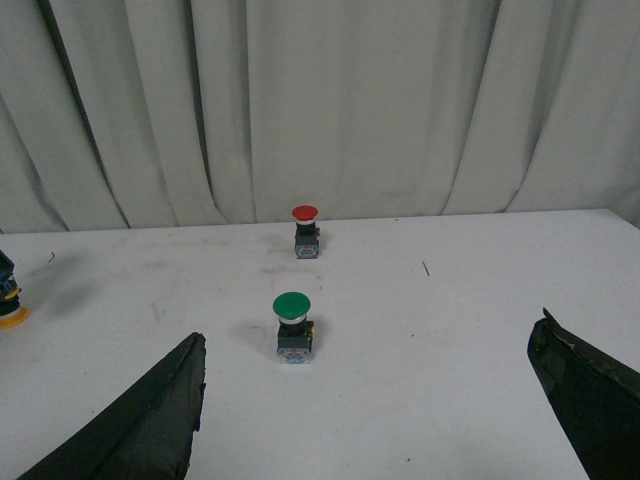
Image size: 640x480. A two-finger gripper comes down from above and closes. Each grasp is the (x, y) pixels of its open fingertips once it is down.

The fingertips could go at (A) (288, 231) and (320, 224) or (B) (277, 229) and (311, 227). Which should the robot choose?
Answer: A

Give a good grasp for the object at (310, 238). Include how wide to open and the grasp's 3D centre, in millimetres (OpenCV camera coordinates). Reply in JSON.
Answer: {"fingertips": [[280, 224], [332, 233]], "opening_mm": 85, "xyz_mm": [-23, -23, 595]}

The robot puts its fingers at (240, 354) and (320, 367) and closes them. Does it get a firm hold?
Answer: No

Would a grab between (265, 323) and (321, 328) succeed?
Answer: Yes

